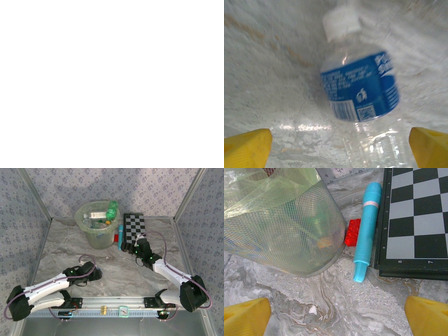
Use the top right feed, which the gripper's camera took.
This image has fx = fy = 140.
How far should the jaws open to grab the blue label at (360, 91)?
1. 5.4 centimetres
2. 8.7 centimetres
1
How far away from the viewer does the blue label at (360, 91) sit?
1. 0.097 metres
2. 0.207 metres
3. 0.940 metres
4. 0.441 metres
1
